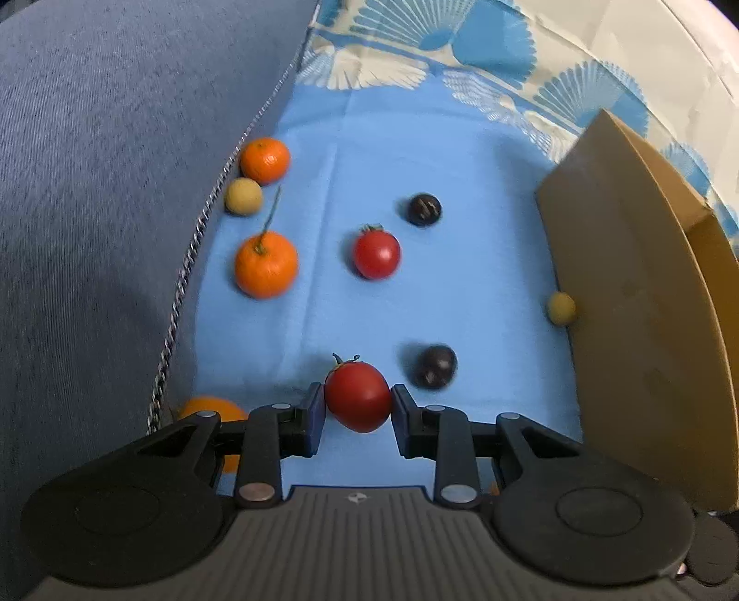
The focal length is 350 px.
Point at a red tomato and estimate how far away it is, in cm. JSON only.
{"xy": [358, 393], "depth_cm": 14.1}
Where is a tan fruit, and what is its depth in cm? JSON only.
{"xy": [243, 197], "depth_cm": 22.1}
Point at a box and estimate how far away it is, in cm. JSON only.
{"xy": [647, 301], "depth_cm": 19.2}
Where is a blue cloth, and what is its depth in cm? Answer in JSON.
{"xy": [415, 138], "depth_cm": 31.4}
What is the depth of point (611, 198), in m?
0.228
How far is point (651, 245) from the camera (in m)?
0.188
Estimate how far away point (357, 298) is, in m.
0.224
